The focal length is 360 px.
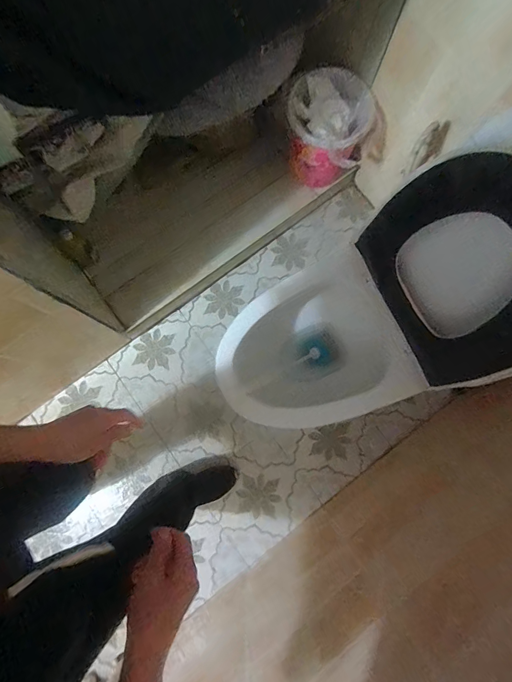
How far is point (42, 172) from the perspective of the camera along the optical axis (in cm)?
75.6

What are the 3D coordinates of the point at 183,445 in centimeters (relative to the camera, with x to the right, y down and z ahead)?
(-23.2, 33.3, 114.9)

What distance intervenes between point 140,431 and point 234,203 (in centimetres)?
80.6

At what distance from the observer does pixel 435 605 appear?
0.529 meters

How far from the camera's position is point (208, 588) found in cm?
105.2

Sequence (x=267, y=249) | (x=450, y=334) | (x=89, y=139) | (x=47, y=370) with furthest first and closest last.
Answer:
(x=267, y=249), (x=47, y=370), (x=89, y=139), (x=450, y=334)

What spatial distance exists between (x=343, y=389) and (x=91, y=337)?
27.26 inches

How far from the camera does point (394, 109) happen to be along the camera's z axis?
0.957 meters

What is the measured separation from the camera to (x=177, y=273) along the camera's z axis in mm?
1153

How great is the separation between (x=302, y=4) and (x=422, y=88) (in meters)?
0.335

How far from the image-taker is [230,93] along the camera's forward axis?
0.946 metres

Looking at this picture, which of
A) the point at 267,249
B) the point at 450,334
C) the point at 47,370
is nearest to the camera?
the point at 450,334

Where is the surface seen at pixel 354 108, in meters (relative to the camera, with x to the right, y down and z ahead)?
(0.271, -0.645, 0.999)

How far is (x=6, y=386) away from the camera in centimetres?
87.5

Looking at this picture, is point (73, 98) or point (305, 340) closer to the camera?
point (73, 98)

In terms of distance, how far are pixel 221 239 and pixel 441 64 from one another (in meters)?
0.708

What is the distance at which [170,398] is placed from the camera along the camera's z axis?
1.176 m

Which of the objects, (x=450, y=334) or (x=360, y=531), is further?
(x=360, y=531)

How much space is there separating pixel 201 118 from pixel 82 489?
0.948 metres

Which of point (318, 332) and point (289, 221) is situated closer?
point (318, 332)

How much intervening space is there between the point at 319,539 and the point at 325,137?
1063 mm

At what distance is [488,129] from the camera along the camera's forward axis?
531mm

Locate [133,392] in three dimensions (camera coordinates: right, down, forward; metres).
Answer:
(-0.398, 0.166, 1.170)
